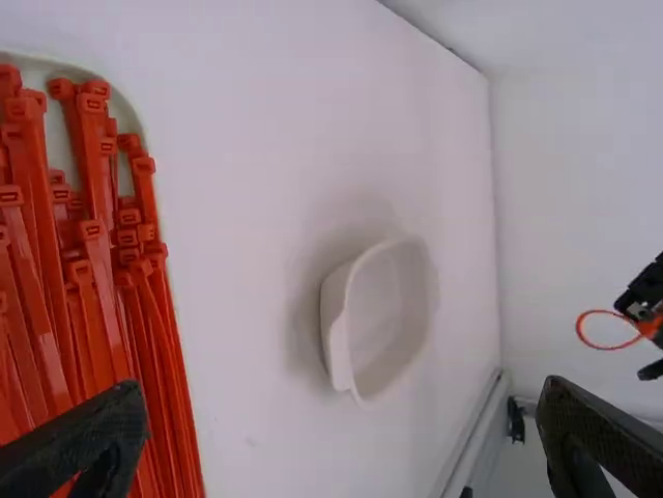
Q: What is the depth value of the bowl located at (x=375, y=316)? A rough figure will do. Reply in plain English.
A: Along the camera's viewing axis, the bowl located at (x=375, y=316) is 44 cm out.
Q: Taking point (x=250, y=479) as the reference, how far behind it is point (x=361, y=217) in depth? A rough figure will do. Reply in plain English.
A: The distance from the camera to point (x=361, y=217) exceeds that to point (x=250, y=479) by 13 cm.
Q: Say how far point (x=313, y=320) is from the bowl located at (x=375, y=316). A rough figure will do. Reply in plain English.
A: Taking depth into account, point (x=313, y=320) and the bowl located at (x=375, y=316) are 11 cm apart.
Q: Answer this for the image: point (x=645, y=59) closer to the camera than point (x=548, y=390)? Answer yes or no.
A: No
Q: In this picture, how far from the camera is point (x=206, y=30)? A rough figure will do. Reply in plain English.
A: Point (x=206, y=30) is at a depth of 26 cm.
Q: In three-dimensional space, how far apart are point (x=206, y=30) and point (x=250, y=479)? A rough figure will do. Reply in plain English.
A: The vector from point (x=206, y=30) to point (x=250, y=479) has a length of 31 cm.
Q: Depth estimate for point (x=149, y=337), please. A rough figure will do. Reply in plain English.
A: Point (x=149, y=337) has a depth from the camera of 21 cm.
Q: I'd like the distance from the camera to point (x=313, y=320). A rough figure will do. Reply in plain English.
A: From the viewpoint of this photo, point (x=313, y=320) is 36 cm away.
